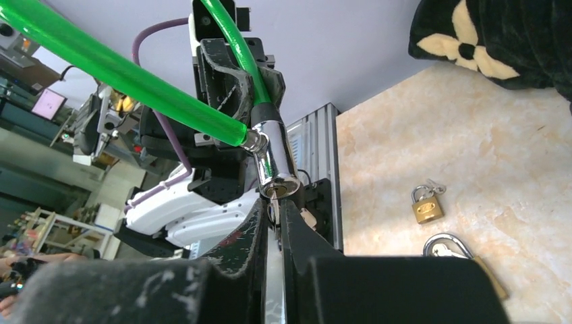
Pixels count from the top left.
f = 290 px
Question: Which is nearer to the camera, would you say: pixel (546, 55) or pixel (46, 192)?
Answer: The nearer one is pixel (546, 55).

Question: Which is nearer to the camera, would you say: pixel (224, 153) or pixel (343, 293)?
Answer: The nearer one is pixel (343, 293).

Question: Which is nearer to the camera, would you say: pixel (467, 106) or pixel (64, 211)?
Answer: The nearer one is pixel (467, 106).

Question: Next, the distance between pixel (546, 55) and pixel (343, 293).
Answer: ~416 millimetres

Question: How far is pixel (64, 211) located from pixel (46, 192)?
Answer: About 312 millimetres.

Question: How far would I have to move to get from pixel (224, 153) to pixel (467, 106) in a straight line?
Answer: approx 390 millimetres

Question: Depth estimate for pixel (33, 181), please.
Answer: The depth is 3471 millimetres.

